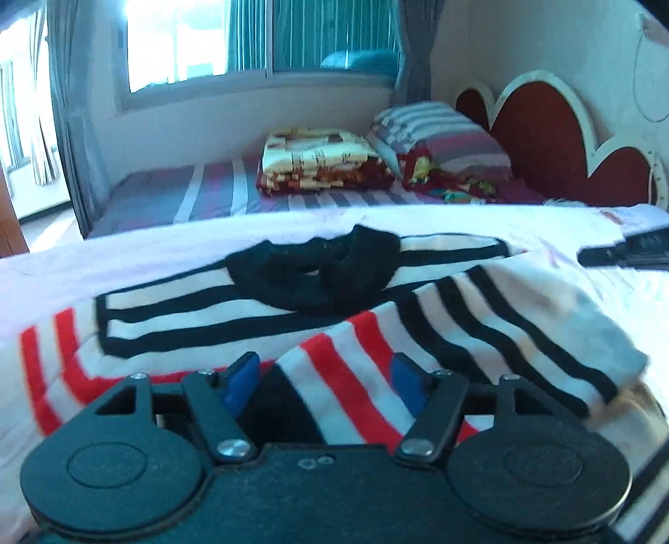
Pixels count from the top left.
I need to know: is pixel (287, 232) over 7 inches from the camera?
Yep.
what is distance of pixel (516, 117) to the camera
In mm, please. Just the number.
1198
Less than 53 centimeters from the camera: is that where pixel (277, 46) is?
Nope.
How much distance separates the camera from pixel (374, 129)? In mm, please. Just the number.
1512
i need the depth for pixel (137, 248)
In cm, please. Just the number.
29.3
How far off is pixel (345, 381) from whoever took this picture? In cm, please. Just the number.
16.9
